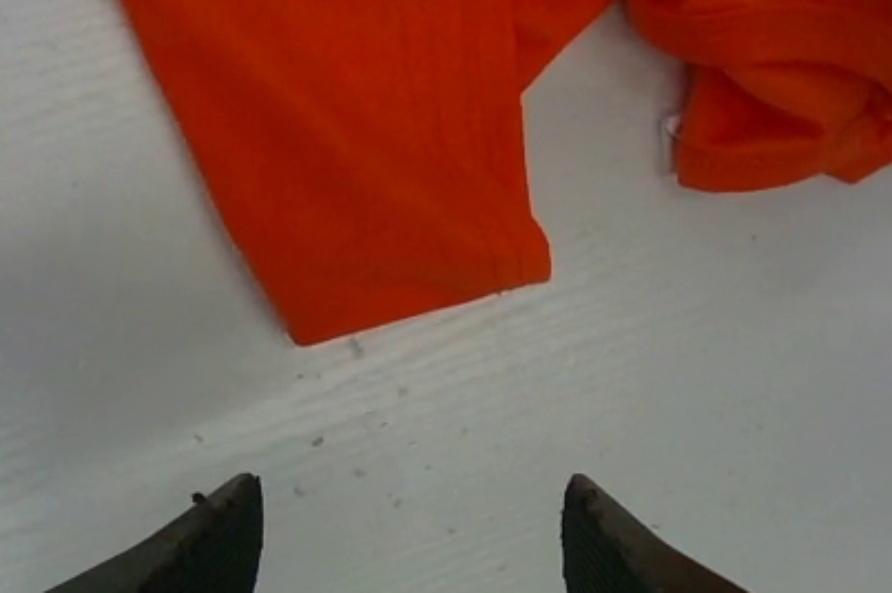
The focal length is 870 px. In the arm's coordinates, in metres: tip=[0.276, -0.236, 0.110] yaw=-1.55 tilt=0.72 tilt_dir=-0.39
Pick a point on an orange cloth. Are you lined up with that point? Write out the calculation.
Orange cloth: at (344, 21)
Spot straight below the gripper: (295, 416)
Error right in the picture ≈ 0.012 m
Error up in the picture ≈ 0.103 m
Picture right, in the arm's axes = (cos(yaw), sin(yaw)) = (cos(-1.55), sin(-1.55)) = (0.021, -1.000)
Picture up, in the arm's axes = (-sin(yaw), cos(yaw)) = (1.000, 0.021)
Move = error right × picture right + error up × picture up = 0.012 × (0.021, -1.000) + 0.103 × (1.000, 0.021) = (0.103, -0.010) m
New position = tip + move = (0.276, -0.236) + (0.103, -0.010) = (0.379, -0.246) m
Distance to move = √(0.103² + (-0.010)²) = 0.103 m
Lined up (within 0.02 m)? 0.103 ≥ 0.02, so no
